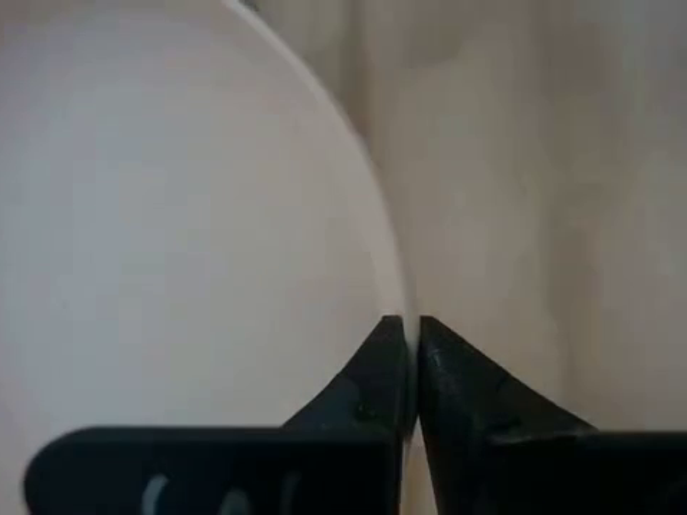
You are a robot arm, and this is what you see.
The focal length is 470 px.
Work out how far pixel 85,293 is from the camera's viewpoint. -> Around 136 millimeters
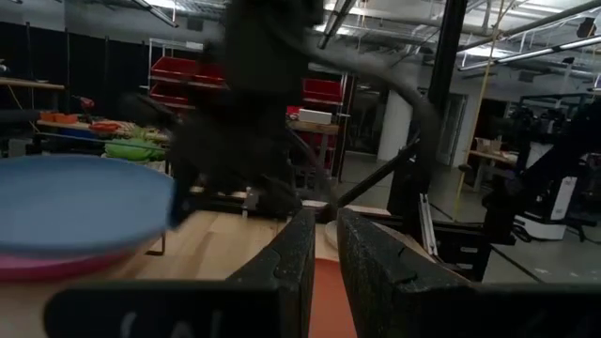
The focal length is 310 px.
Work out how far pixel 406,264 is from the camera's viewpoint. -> Around 65 millimeters
